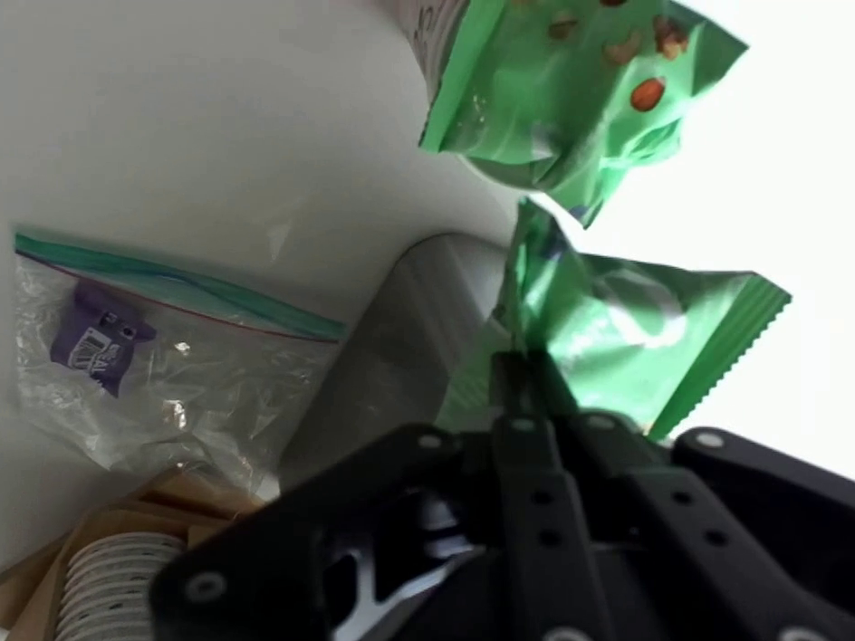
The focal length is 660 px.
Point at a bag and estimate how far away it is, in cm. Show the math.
Location: (171, 363)
Opposite edges: (17, 342), (308, 402)
Span in pixels = √((308 − 17)² + (402 − 342)²) = 297 px
Actual span ≈ 17.3 cm
Distance = focal length × actual span / span in pixels = 660 × 17.3 / 297 = 38.4 cm
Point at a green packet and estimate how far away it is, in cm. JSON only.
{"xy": [646, 327], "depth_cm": 16.0}
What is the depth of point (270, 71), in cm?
32.2
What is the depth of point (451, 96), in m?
0.21
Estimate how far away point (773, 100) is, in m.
0.40
